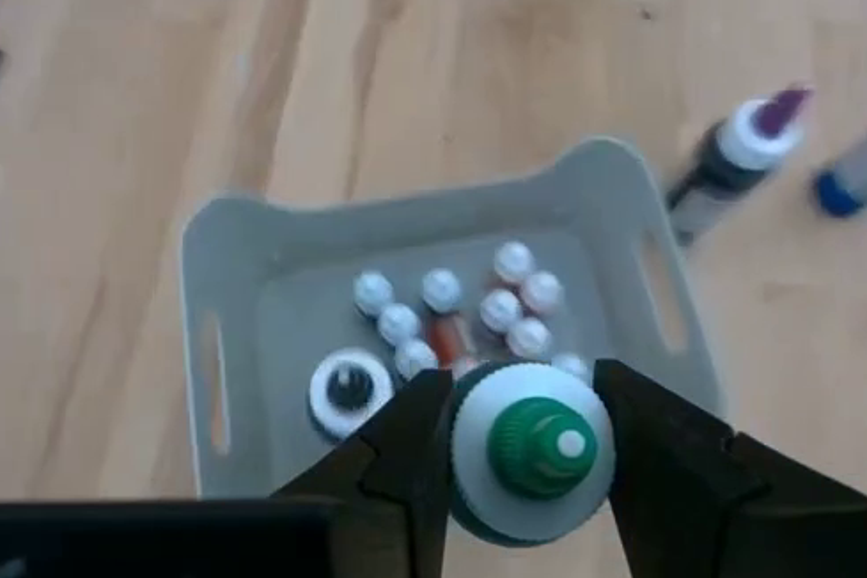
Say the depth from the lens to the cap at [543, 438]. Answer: 7.6 cm
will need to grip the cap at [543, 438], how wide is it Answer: 1.4 cm
